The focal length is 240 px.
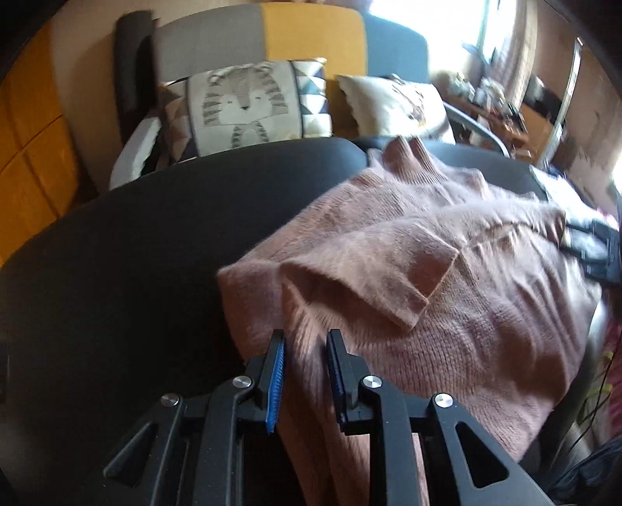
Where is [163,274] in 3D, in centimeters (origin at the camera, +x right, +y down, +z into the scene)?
(-13.2, 0.3, 19.3)

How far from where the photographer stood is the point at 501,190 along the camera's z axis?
0.294 m

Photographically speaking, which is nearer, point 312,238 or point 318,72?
point 312,238

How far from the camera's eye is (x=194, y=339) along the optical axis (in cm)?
16.3

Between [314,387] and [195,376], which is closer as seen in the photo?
[314,387]

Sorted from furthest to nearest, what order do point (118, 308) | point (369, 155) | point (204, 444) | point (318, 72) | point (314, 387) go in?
point (318, 72) > point (369, 155) > point (118, 308) > point (314, 387) > point (204, 444)

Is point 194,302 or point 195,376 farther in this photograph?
point 194,302

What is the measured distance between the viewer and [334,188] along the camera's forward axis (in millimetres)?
231

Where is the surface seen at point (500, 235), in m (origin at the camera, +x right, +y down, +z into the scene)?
(0.188, -0.035, 0.172)

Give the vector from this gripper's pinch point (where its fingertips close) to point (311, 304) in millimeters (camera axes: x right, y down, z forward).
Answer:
(4, -15, 7)

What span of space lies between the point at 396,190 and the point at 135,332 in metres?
0.294

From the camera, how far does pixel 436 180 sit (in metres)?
0.270

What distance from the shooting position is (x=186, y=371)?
148 mm

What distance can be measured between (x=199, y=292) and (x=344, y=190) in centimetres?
16.7

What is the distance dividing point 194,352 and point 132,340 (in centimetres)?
6.3

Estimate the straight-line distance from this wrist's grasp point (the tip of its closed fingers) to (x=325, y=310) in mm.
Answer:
18

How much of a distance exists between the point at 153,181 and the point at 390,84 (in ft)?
2.733

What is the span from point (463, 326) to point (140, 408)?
9.32 inches

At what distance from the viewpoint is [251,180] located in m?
0.271

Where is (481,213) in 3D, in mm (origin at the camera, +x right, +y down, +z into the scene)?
(171, -57, 181)

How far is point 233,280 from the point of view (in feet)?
0.483

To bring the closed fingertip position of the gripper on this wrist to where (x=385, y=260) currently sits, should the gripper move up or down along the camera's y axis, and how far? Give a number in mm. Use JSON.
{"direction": "up", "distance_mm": 42}

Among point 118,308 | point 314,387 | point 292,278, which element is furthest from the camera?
point 118,308

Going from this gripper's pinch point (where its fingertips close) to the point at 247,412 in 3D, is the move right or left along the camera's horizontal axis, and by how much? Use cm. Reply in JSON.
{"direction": "left", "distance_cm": 1.9}

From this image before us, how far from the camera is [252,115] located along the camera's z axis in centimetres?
56.4

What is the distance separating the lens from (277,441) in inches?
4.91

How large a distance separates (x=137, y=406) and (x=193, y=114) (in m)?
0.688
